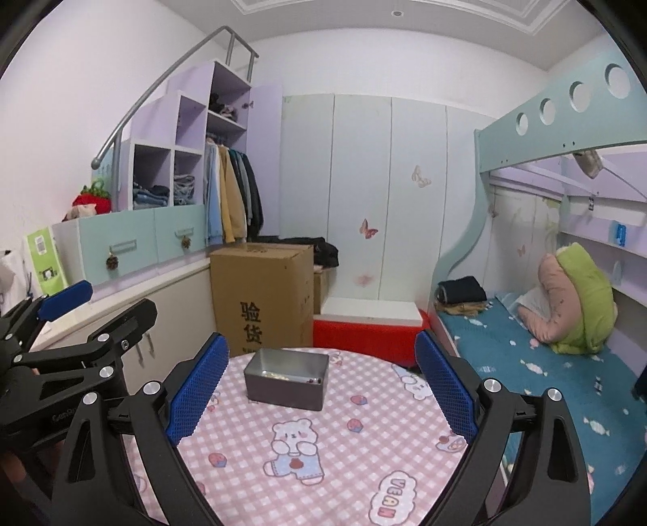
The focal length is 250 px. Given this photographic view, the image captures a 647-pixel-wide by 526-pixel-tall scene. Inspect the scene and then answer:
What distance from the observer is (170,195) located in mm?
973

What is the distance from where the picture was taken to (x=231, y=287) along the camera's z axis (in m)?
1.152

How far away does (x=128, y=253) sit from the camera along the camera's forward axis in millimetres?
761

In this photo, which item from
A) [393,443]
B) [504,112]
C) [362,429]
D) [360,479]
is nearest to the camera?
[360,479]

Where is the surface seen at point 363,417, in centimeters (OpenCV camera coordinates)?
(8.0, 26.4, 38.6)

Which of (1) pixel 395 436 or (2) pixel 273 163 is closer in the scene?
(1) pixel 395 436

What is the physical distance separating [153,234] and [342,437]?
3.335 ft

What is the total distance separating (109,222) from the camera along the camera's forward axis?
64.8cm

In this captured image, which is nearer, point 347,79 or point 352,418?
point 352,418

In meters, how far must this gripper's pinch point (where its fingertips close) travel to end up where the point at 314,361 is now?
0.387

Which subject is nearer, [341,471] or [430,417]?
[341,471]

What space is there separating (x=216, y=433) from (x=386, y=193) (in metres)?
1.631

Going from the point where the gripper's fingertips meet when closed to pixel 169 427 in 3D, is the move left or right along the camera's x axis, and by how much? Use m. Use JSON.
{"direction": "left", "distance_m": 0.049}

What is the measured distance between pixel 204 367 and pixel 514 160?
147.2 cm

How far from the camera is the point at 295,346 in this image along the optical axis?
1174 millimetres

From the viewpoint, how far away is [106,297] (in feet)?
2.188

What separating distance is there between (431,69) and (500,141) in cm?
83.8

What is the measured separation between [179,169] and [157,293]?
77.3cm

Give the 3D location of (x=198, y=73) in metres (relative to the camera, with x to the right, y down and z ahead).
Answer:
(-0.731, -1.186, 1.029)

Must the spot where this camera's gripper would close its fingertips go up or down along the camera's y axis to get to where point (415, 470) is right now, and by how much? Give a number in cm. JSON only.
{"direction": "down", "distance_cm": 26.1}

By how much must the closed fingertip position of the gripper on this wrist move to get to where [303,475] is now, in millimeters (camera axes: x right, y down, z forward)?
(-23, 257, 138)

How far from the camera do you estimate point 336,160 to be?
1612mm

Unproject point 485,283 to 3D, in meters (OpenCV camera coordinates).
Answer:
(1.263, 0.109, 1.590)

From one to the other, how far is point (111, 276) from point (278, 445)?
82.3 cm

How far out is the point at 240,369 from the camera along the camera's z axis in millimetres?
516

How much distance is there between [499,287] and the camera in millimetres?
1569

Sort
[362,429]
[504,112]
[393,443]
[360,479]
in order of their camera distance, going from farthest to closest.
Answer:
[504,112] → [362,429] → [393,443] → [360,479]
